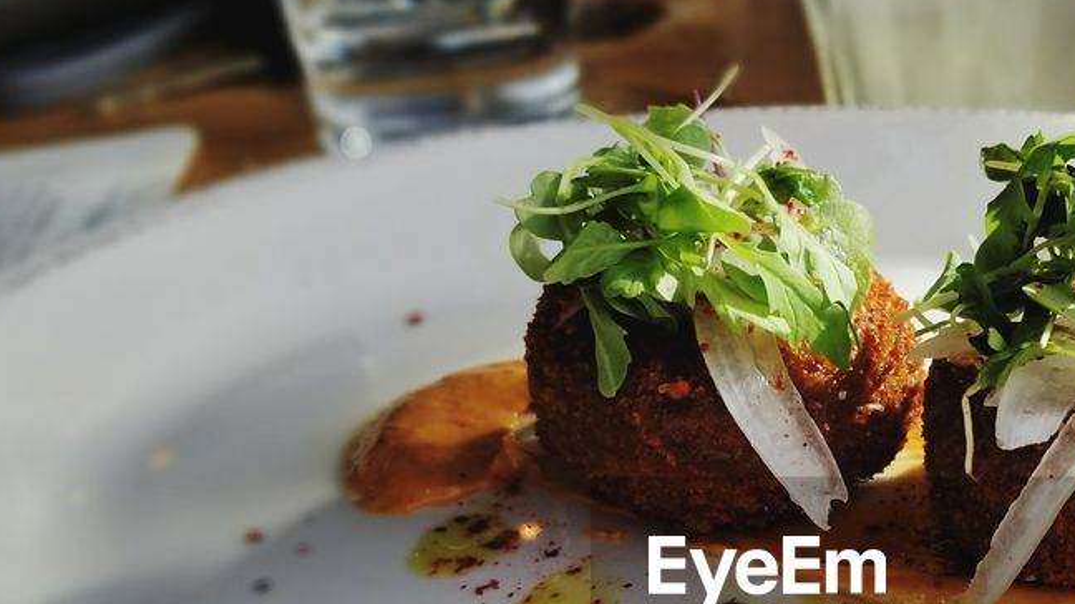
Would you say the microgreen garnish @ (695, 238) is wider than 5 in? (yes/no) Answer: No.
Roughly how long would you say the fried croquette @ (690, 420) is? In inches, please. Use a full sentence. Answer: Measured end to end, the fried croquette @ (690, 420) is approximately 2.1 in.
